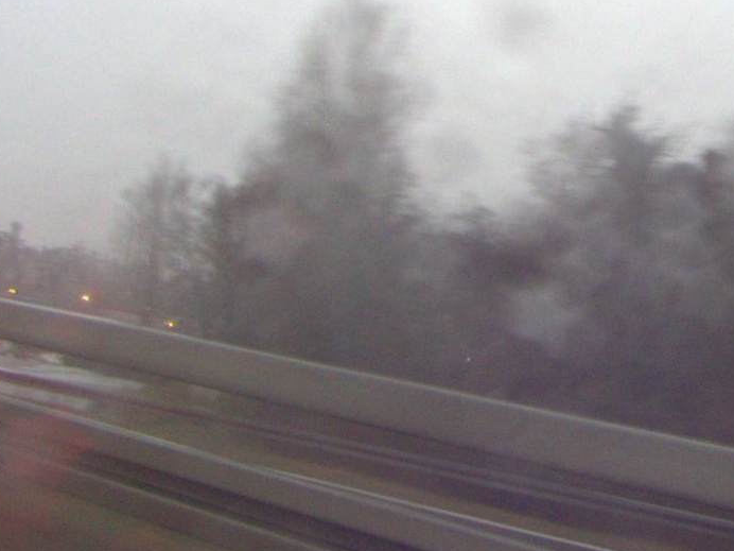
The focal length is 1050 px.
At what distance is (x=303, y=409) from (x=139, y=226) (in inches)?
1046

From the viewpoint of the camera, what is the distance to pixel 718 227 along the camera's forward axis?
42.2 meters

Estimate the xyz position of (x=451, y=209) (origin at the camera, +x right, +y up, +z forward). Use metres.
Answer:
(4.74, 3.48, 58.15)

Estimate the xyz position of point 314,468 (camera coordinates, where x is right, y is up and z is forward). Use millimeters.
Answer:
(-1089, -4079, 23470)

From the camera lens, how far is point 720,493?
67.3 ft

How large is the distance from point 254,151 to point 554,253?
65.5 feet

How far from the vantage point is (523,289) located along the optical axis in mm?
38691

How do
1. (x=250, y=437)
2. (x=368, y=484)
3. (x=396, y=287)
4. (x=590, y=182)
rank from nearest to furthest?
(x=250, y=437)
(x=368, y=484)
(x=396, y=287)
(x=590, y=182)

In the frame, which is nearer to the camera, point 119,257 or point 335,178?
point 119,257

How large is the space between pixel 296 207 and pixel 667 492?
31913mm

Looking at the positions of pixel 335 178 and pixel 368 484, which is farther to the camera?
pixel 335 178

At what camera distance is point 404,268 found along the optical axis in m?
57.9

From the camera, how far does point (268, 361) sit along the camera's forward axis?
434 cm

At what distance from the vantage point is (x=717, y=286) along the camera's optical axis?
139 feet

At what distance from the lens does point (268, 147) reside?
54.7m

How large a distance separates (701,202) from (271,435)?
132 ft

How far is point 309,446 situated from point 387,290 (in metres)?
54.6

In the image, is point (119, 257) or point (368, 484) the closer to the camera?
point (368, 484)

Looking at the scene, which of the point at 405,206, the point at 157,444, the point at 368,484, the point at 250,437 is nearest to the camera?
the point at 250,437

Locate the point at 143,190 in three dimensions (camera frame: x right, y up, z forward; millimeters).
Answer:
(-5837, 2186, 29927)

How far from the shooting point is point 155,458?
97.6 feet

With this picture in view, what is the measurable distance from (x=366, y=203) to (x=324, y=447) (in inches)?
1895

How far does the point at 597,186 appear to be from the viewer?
59.3 metres
